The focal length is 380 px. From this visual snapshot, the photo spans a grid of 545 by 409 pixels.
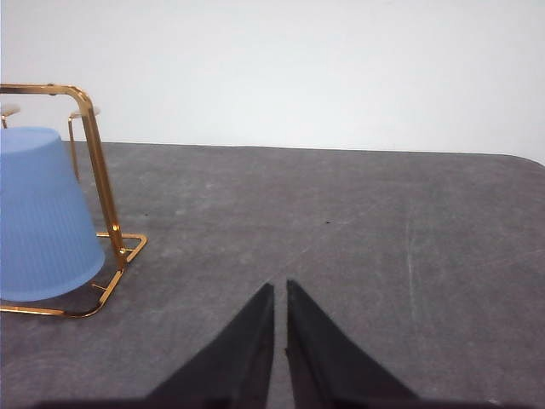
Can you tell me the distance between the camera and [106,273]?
36.8 centimetres

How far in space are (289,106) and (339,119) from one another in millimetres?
94

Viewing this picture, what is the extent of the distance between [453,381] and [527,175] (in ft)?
1.557

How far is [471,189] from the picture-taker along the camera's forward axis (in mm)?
557

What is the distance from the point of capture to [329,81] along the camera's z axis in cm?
67.1

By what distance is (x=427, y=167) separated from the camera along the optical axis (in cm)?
64.1

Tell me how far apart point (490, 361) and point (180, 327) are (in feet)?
0.763

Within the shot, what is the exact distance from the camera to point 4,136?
0.263 meters

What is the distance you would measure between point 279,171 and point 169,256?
269 millimetres

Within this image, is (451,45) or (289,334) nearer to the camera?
(289,334)

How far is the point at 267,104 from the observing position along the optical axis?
2.284ft

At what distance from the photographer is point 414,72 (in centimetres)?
65.5

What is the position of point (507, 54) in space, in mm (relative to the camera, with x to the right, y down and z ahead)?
(371, -244, 631)

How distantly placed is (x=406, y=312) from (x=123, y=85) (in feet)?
2.034

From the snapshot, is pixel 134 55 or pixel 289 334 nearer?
pixel 289 334

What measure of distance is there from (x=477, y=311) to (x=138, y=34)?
2.125 feet

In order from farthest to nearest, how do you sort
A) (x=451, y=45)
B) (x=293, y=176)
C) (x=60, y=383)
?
(x=451, y=45)
(x=293, y=176)
(x=60, y=383)

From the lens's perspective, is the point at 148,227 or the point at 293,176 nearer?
the point at 148,227

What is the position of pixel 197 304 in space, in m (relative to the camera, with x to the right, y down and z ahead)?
(-0.070, 0.087, 0.332)

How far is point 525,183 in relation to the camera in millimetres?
580

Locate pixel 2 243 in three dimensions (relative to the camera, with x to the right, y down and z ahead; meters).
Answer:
(-0.185, 0.027, 0.259)

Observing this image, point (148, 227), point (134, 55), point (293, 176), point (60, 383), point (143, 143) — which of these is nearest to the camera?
point (60, 383)

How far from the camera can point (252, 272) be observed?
373 mm
